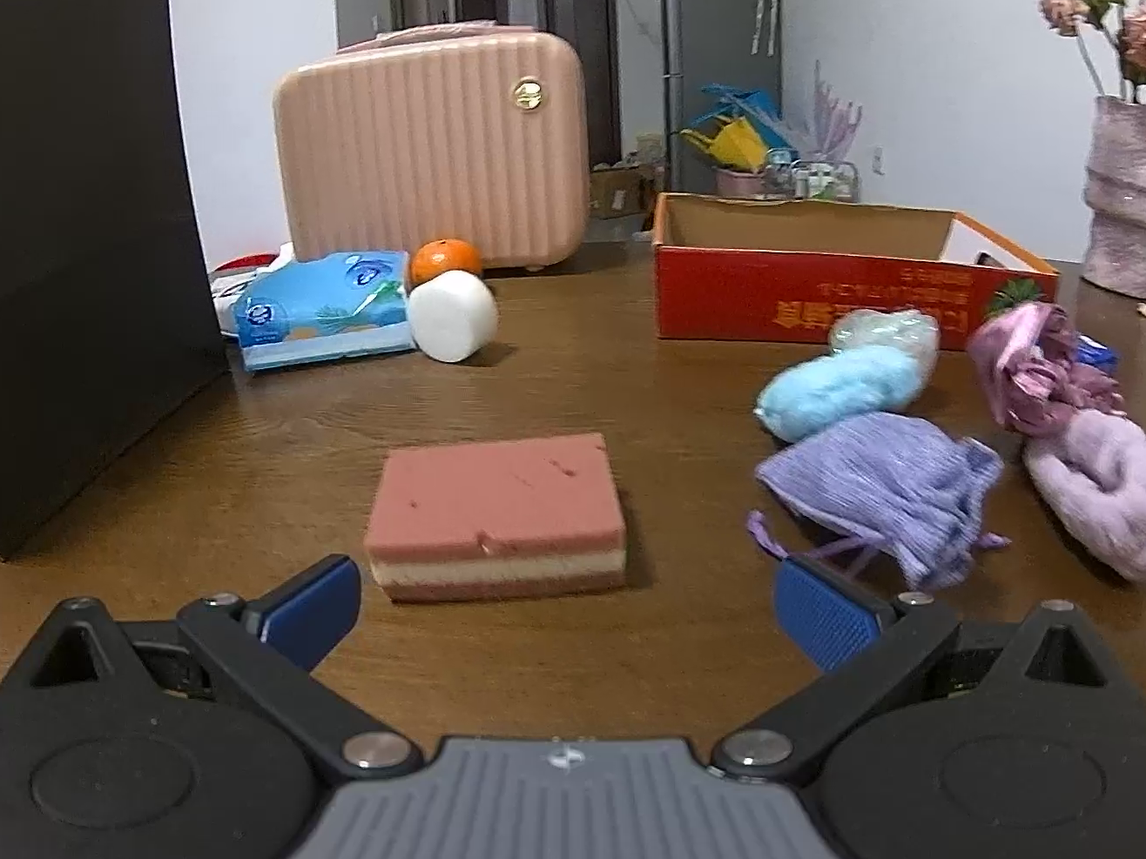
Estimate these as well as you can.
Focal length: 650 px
in this photo, which way does the white roll have to slide to end up at the open red cardboard box located at <825, 303>: right or left?
Answer: right
Is the lilac drawstring pouch positioned on the right or on the left of the pink case located at <433, 150>, as seen in the image?
Answer: right
Would a person carrying the pink layered sponge over to the blue fluffy ball have to move it toward the right or the left side of the photo?
Answer: right
The purple satin scrunchie is fixed in place; which horizontal direction should the blue fluffy ball be shifted to reach it?
Answer: right
to bring the black paper bag located at <25, 237> to the open red cardboard box located at <825, 303>, closer to camera or farther from camera?
Answer: farther
To get the purple satin scrunchie over to the pink case located at <433, 150>, would it have to move closer to the camera or farther from the camera?
Answer: farther
Which direction, right or left, gets the blue tissue pack over to the purple satin scrunchie?
Answer: right
In camera depth, does carrying the open red cardboard box located at <825, 303> to the pink layered sponge take it farther from the lens or closer to the lens?
Answer: closer
